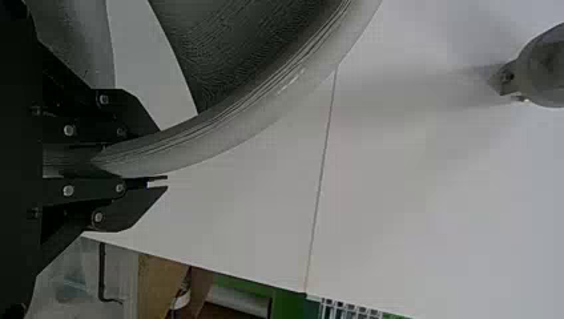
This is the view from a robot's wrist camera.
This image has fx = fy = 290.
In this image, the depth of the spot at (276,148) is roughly 0.37 m.
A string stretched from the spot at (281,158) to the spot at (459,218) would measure 0.22 m.
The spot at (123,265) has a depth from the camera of 0.76 m.
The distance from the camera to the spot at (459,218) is 0.33 m.
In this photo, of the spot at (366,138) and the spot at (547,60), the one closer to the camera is the spot at (547,60).
